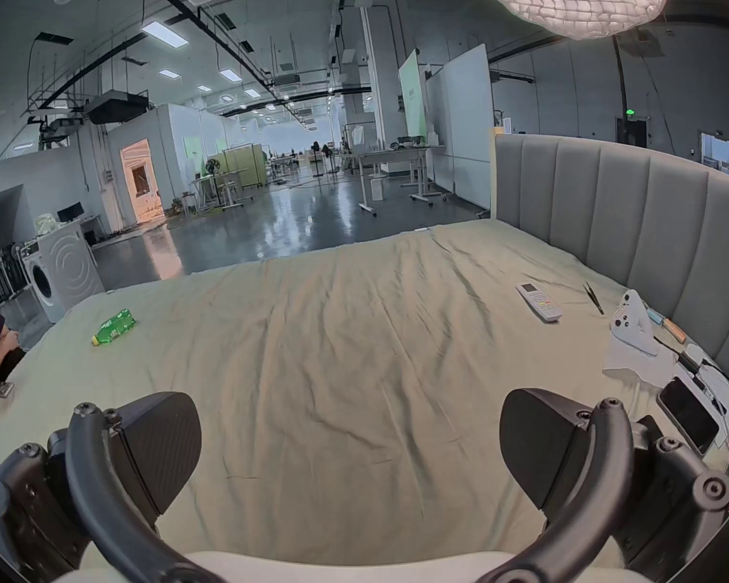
Is pixel x=305, y=242 in excess of 20 feet from the lens? True or false?
Answer:
False.
Can you see whether pixel x=272, y=388 or pixel x=323, y=188 is farther from the camera?
Answer:
Pixel x=323, y=188.
How far back from the lens is pixel x=396, y=61? I need it in feet.
Answer:
14.0 feet.
